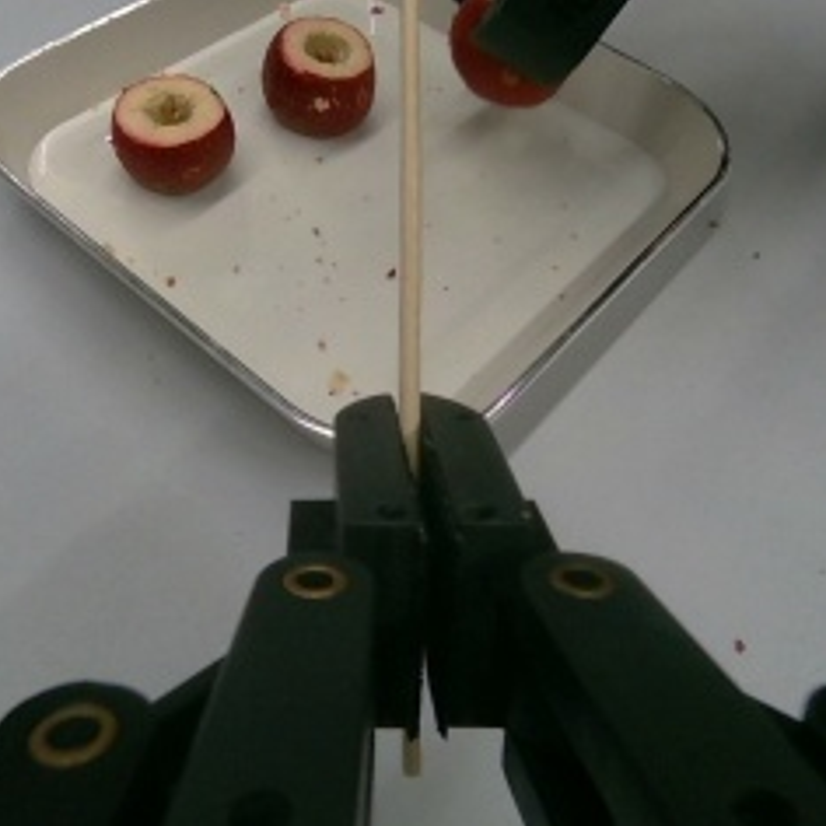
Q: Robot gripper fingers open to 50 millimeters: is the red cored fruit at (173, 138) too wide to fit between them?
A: no
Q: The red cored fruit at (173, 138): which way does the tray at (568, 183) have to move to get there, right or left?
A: left
